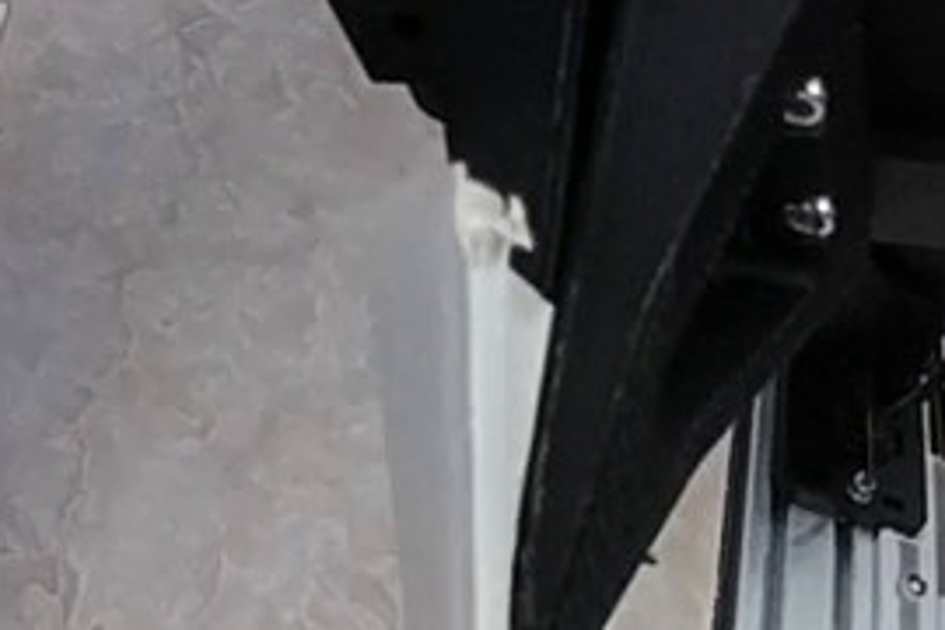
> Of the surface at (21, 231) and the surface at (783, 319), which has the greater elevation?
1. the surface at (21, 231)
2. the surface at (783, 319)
2.
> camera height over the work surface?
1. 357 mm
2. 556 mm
1.
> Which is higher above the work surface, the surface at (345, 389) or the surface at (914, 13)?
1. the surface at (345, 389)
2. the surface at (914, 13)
2.
